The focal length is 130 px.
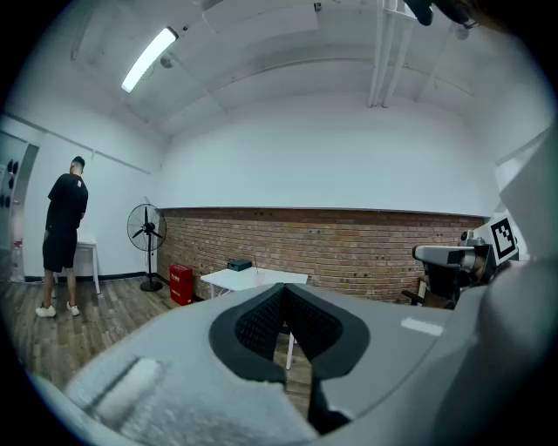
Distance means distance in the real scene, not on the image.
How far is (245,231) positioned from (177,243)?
1406 mm

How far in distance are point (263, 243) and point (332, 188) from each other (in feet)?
3.004

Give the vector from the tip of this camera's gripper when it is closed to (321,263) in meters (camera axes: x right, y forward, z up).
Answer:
(0.399, 1.135, -0.367)

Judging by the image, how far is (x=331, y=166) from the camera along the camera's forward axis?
118.8 cm

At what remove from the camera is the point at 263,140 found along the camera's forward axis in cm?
144.0

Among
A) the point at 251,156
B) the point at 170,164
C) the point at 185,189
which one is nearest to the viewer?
the point at 251,156

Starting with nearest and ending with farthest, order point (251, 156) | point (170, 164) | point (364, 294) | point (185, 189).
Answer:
point (364, 294)
point (251, 156)
point (185, 189)
point (170, 164)

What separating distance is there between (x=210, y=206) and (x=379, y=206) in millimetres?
1867

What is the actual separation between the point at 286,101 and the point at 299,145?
847 mm

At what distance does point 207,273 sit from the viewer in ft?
5.340

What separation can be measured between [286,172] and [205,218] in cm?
130.2

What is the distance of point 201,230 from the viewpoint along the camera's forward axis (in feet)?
5.690

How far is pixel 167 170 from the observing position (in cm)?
202.8

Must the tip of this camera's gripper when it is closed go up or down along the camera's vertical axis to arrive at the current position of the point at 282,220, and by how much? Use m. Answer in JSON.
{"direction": "up", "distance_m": 0.061}

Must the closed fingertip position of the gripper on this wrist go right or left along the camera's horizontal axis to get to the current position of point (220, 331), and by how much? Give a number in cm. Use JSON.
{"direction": "left", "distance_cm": 3.4}

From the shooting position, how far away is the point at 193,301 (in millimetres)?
1601

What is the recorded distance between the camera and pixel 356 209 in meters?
1.110

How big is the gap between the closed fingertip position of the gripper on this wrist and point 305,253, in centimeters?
124.7

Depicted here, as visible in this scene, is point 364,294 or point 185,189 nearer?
point 364,294

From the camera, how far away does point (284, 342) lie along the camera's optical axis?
1.017 meters

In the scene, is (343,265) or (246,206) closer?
(343,265)

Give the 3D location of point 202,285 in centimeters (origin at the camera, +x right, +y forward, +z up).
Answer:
(-112.9, 164.1, -93.1)

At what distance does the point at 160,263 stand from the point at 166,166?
1.962m

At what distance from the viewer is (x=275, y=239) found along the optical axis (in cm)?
141.0

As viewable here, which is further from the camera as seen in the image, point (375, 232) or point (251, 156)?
point (251, 156)

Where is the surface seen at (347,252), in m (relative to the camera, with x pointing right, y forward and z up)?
(0.655, 1.188, -0.301)

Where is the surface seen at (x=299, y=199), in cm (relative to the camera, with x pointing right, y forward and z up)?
(18.3, 124.4, 20.8)
